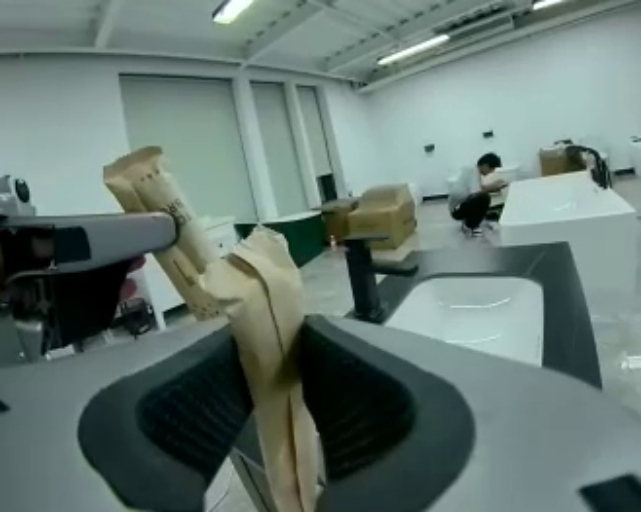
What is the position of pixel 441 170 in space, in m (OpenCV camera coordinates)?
(2.294, -1.503, 5.217)

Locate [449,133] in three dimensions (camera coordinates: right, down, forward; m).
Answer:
(2.410, -2.110, 4.887)

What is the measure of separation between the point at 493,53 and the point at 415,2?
1941 millimetres

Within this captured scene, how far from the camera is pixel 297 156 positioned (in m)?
4.692

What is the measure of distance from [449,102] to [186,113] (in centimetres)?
445.9

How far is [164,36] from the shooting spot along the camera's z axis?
2.447m

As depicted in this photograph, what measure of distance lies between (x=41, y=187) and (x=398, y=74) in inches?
216.69

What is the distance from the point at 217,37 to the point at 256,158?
1.756 m

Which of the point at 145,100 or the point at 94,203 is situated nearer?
the point at 94,203

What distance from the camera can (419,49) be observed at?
3.919 meters

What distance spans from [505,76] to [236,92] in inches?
177.52

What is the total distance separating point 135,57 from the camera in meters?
2.424

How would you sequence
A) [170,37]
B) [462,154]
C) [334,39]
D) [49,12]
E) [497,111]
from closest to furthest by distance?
[49,12] → [170,37] → [334,39] → [497,111] → [462,154]

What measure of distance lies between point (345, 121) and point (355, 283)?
4.994 metres

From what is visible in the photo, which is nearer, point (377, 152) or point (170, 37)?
point (170, 37)

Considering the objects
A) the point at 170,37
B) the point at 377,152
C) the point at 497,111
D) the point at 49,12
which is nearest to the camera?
the point at 49,12

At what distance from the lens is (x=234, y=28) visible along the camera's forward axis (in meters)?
2.732

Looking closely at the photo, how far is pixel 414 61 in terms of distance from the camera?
441.8cm

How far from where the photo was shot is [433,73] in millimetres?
4507

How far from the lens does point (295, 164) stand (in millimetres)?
4698

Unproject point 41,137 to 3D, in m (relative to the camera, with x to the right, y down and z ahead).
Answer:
(-2.689, -0.976, 1.934)

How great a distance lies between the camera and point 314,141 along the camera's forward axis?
474.4cm

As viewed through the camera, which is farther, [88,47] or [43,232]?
[88,47]
